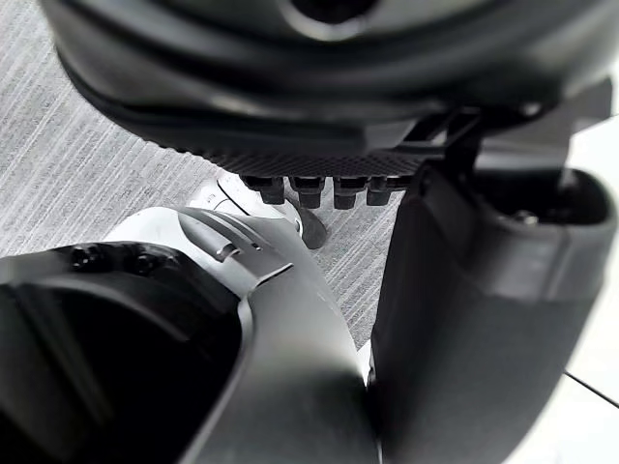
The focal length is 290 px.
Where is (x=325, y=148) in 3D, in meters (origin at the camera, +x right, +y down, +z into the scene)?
(0.001, -0.022, 0.065)

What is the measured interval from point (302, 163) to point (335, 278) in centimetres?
55.4

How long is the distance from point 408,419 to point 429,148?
6.0cm

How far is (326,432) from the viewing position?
71 millimetres

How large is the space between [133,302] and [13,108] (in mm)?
823

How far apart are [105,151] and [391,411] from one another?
723 mm

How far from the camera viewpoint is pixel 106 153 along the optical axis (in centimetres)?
58.4

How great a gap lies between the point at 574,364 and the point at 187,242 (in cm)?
34.4

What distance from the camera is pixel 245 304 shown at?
9.0 centimetres

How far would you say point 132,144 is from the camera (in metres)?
0.58

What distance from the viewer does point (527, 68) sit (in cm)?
4.4

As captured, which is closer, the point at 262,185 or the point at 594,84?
the point at 594,84

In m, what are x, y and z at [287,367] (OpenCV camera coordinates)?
(-0.009, 0.032, 0.076)

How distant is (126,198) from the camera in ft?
1.96

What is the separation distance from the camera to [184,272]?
0.09m

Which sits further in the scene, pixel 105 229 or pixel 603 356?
pixel 105 229

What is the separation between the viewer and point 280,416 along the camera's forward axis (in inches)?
2.63

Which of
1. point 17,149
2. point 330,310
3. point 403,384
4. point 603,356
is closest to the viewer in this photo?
point 403,384

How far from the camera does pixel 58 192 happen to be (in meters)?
0.59

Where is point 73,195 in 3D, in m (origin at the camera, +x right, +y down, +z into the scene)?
(-0.516, -0.106, 0.596)

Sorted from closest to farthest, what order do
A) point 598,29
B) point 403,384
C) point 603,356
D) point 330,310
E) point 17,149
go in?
point 598,29
point 403,384
point 330,310
point 603,356
point 17,149

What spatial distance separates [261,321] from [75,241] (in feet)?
2.39

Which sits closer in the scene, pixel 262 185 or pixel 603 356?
pixel 262 185
